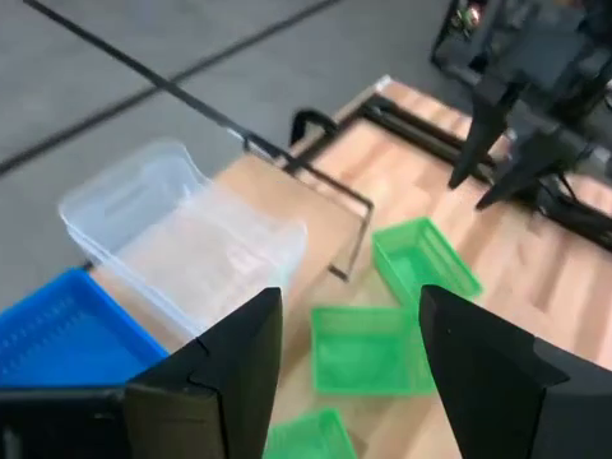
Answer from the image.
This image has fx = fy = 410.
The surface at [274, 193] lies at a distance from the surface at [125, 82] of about 83.1 inches.
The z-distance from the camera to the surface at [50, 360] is 14.4 inches.
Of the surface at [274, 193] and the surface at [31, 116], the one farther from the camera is the surface at [31, 116].
